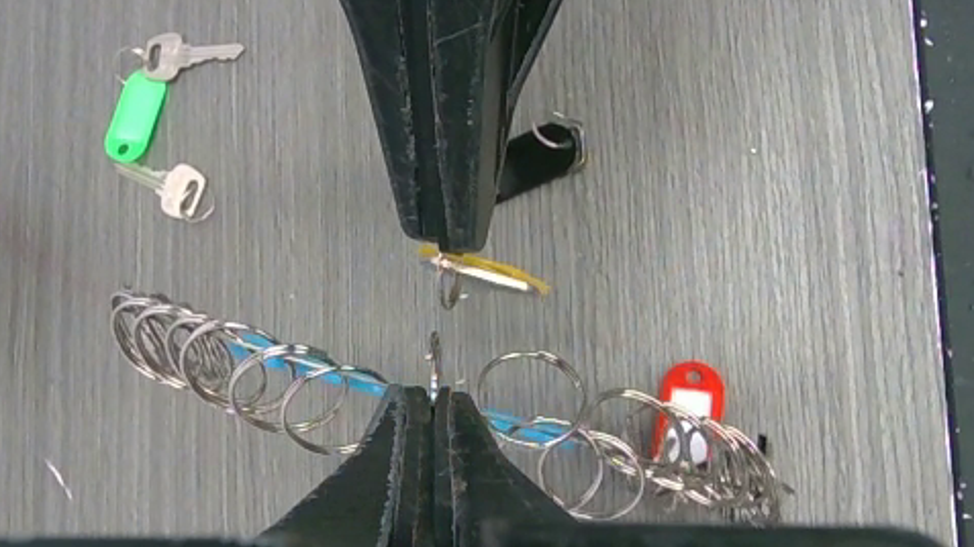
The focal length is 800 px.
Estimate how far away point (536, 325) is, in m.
0.318
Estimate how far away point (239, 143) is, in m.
0.368
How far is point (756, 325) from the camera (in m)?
0.294
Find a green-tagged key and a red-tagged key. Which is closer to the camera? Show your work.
Green-tagged key: at (141, 98), depth: about 38.2 cm
Red-tagged key: at (689, 384), depth: about 29.2 cm
Comparison: 29.2 < 38.2
Closer to the camera: red-tagged key
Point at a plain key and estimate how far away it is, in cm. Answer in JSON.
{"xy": [168, 56], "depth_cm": 38.2}
